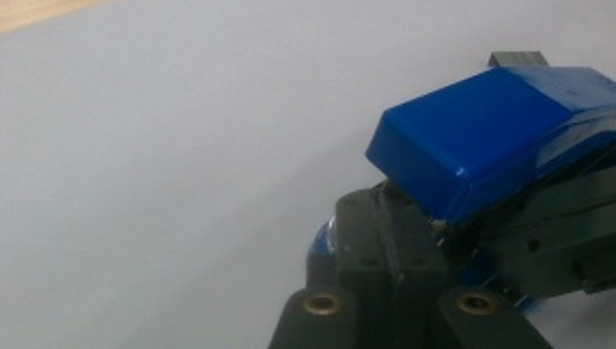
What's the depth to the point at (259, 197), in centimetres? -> Approximately 16.1 cm
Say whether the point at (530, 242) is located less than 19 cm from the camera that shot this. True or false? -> True
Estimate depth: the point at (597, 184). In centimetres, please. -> Approximately 9.6 cm
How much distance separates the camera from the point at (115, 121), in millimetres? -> Approximately 184 mm
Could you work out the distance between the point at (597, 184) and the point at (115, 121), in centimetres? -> Approximately 16.3 cm
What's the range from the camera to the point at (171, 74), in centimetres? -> Approximately 20.5 cm
